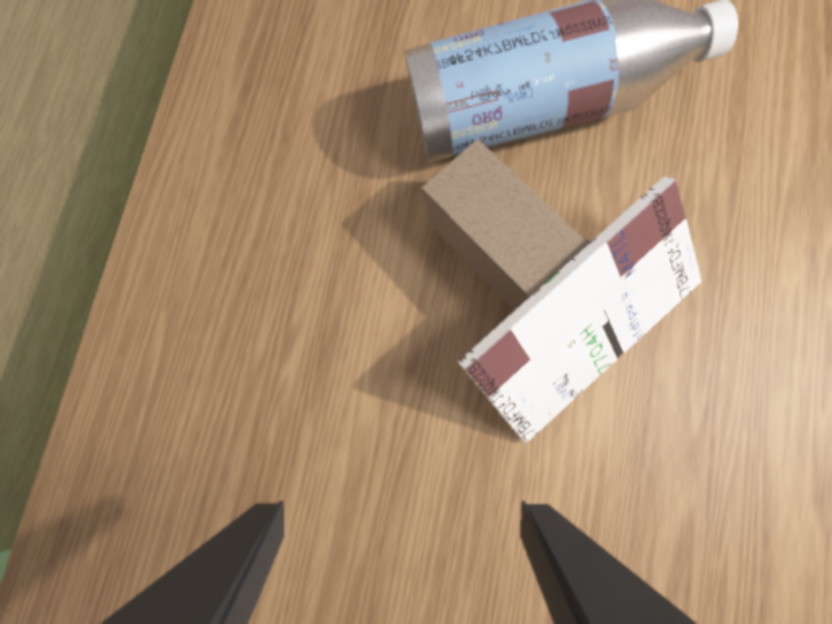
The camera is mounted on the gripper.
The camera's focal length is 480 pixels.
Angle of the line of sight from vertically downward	13 deg
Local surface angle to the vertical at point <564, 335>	41 deg
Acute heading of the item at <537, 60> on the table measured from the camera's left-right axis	12 deg
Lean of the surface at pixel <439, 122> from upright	37 deg
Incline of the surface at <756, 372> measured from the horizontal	0 deg
